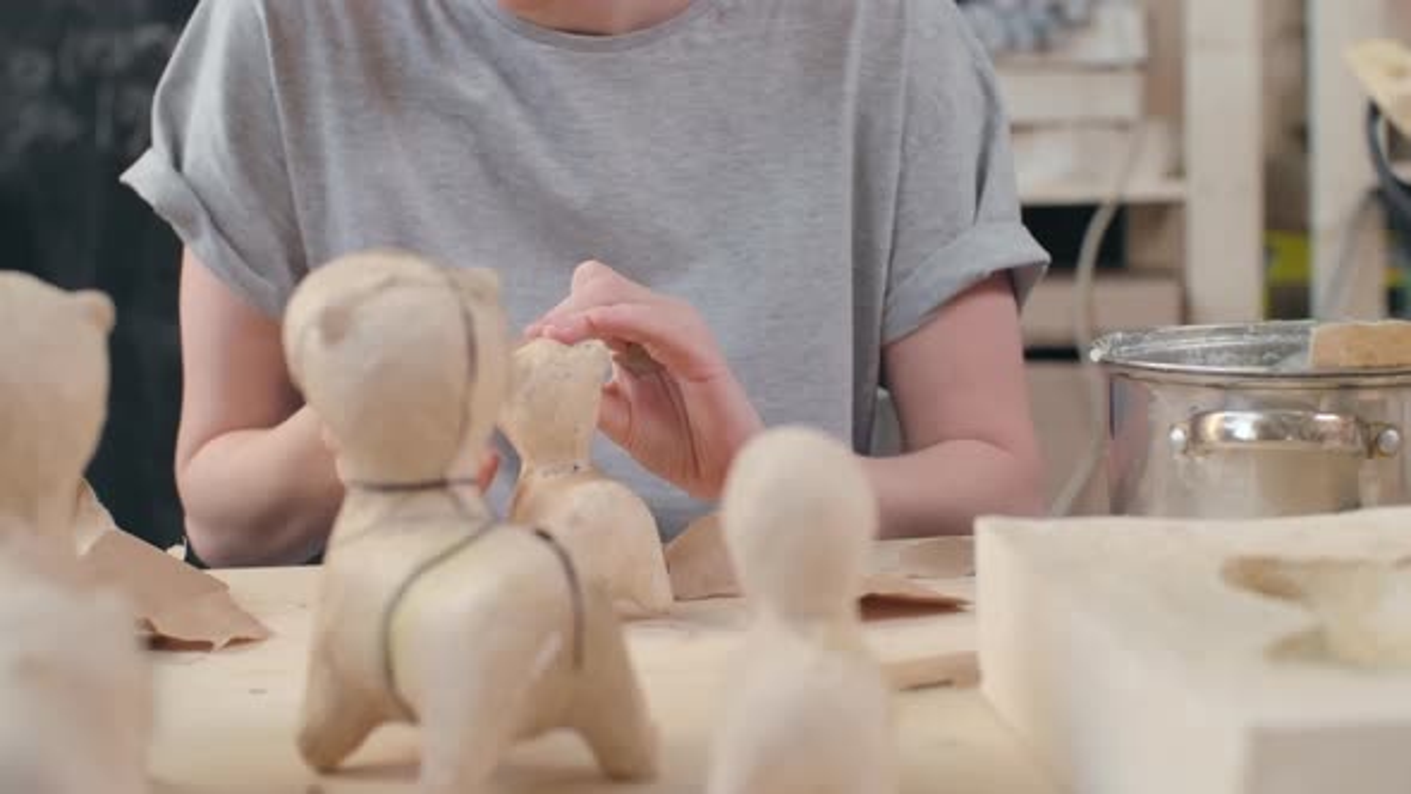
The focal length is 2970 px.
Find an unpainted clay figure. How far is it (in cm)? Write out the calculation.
Location: (575, 477)
Opposite edges: (524, 345), (639, 615)
Size in the image = √((639 - 524)² + (615 - 345)²) = 293 px
True size ≈ 15.5 cm
Distance = focal length × true size / size in the image = 2970 × 15.5 / 293 = 157.1 cm
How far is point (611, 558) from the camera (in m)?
1.557
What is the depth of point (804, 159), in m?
2.128
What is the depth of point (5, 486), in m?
1.321
